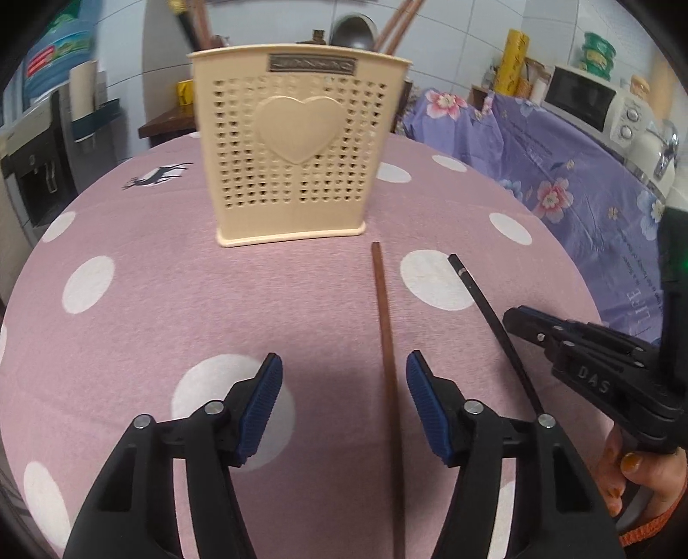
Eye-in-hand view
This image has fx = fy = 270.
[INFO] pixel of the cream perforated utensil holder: (297, 151)
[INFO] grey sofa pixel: no grey sofa visible
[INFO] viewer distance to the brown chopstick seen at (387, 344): 162 mm
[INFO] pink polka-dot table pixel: (129, 301)
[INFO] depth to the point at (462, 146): 648 mm
